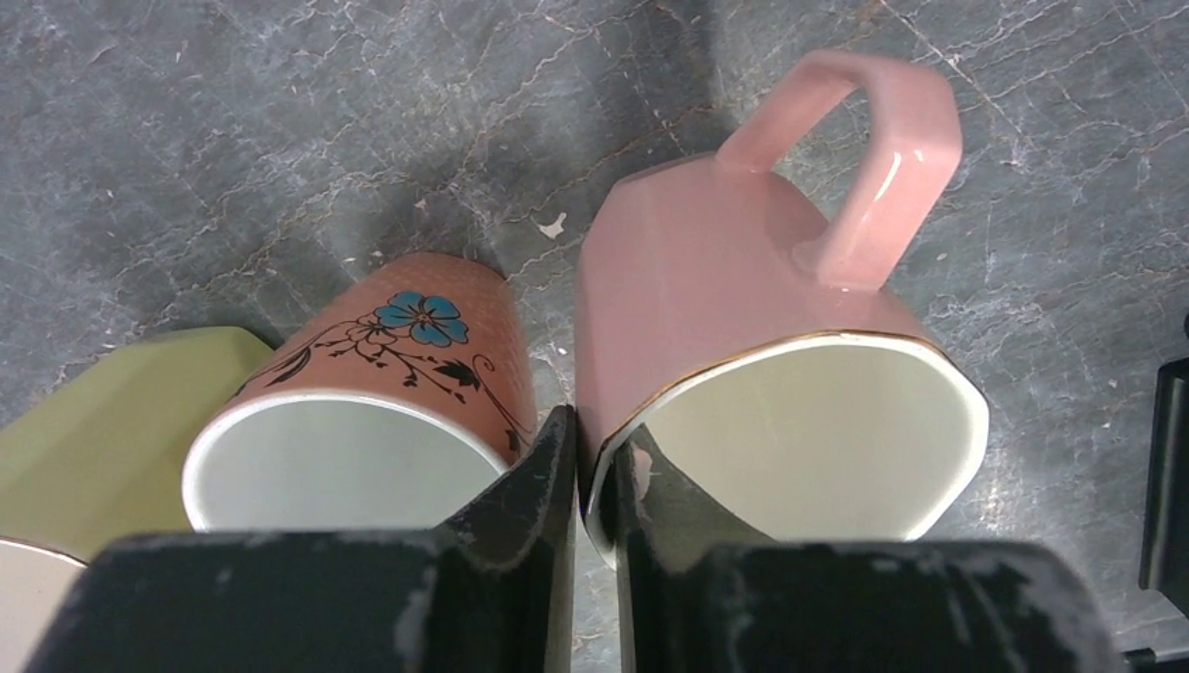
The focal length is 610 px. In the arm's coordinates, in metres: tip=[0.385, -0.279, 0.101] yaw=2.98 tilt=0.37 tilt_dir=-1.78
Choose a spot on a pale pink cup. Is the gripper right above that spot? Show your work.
Pale pink cup: pixel (753, 349)
Going straight down, the gripper lands at: (593, 273)
Error right in the picture ≈ 0.026 m
Error up in the picture ≈ 0.039 m, ignoring height (the point only appears below the landing spot because of the viewpoint)
Picture right, in the arm's axes = (cos(yaw), sin(yaw)) = (cos(2.98), sin(2.98)) = (-0.987, 0.161)
Picture up, in the arm's axes = (-sin(yaw), cos(yaw)) = (-0.161, -0.987)
Move = error right × picture right + error up × picture up = 0.026 × (-0.987, 0.161) + 0.039 × (-0.161, -0.987) = (-0.032, -0.034) m
New position = tip + move = (0.385, -0.279) + (-0.032, -0.034) = (0.353, -0.313) m
Length of the move = √((-0.032)² + (-0.034)²) = 0.047 m
Lined up (within 0.02 m)? 0.047 ≥ 0.02, so no
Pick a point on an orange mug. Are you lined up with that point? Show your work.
Orange mug: pixel (407, 454)
Going straight down, the gripper lands at: (593, 273)
Error right in the picture ≈ -0.059 m
Error up in the picture ≈ -0.035 m
Picture right, in the arm's axes = (cos(yaw), sin(yaw)) = (cos(2.98), sin(2.98)) = (-0.987, 0.161)
Picture up, in the arm's axes = (-sin(yaw), cos(yaw)) = (-0.161, -0.987)
Move = error right × picture right + error up × picture up = -0.059 × (-0.987, 0.161) + (-0.035) × (-0.161, -0.987) = (0.064, 0.025) m
New position = tip + move = (0.385, -0.279) + (0.064, 0.025) = (0.449, -0.254) m
Length of the move = √(0.064² + 0.025²) = 0.069 m
Lined up (within 0.02 m)? 0.069 ≥ 0.02, so no
